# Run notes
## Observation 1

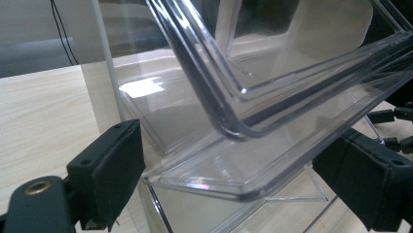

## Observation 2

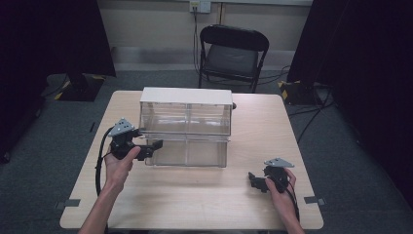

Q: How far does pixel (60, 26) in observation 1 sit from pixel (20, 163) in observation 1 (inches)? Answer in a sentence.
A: Between pixel (20, 163) in observation 1 and pixel (60, 26) in observation 1, the distance is 52.8 inches.
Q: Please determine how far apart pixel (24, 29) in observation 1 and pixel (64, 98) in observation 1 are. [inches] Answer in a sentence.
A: The straight-line distance between pixel (24, 29) in observation 1 and pixel (64, 98) in observation 1 is 48.3 inches.
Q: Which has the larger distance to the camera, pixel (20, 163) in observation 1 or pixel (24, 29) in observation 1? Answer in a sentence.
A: When pixel (20, 163) in observation 1 and pixel (24, 29) in observation 1 are compared by camera distance, the farther is pixel (24, 29) in observation 1.
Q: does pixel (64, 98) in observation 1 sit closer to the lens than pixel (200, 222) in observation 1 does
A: No
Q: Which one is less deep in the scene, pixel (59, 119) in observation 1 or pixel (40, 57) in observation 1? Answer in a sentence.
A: Pixel (59, 119) in observation 1 and pixel (40, 57) in observation 1 differ in depth, and the closer of them is pixel (59, 119) in observation 1.
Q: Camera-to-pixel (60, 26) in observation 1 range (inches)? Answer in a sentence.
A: The range from the camera to pixel (60, 26) in observation 1 is 49.3 inches.
